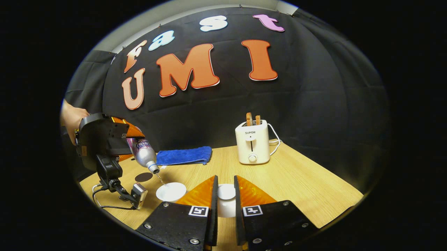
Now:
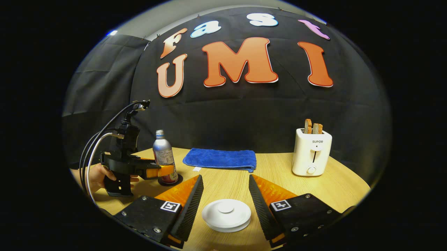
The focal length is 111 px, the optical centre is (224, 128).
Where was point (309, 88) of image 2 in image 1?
[252, 84]
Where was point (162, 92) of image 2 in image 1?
[128, 105]
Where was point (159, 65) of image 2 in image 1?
[123, 79]
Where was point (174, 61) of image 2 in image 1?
[135, 75]
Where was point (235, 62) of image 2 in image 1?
[183, 72]
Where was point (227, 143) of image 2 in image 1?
[187, 143]
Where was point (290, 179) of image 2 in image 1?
[236, 167]
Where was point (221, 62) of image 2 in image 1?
[171, 73]
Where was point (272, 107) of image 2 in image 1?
[218, 107]
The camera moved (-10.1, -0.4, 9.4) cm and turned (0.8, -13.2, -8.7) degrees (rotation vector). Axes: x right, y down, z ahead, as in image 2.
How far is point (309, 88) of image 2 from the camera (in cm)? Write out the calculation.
Match in image 1: (252, 84)
Lens distortion: too large to triangulate
Depth by eye ~ 36.0 cm
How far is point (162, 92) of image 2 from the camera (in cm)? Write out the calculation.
Match in image 1: (128, 105)
Lens distortion: too large to triangulate
Depth by eye ~ 61.8 cm
